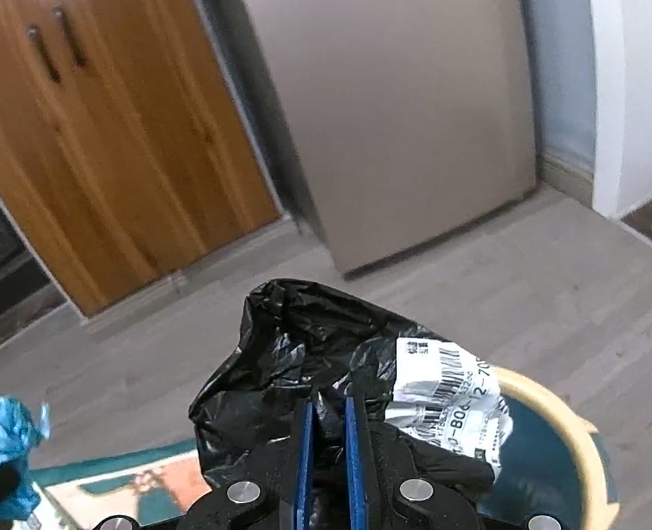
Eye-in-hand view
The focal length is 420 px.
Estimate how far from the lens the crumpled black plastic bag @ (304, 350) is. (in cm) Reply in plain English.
Estimated at 14.5 cm.
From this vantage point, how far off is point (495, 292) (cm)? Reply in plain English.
Depth: 76.1 cm.
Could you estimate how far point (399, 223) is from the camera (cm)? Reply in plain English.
About 85.4 cm.
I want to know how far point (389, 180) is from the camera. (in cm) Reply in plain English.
Estimated at 79.5 cm.
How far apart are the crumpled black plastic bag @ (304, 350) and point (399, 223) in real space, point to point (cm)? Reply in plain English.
The distance is about 73.6 cm.
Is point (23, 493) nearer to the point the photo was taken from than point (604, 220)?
Yep
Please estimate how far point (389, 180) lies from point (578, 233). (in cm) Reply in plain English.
Roughly 45.6 cm in a straight line.
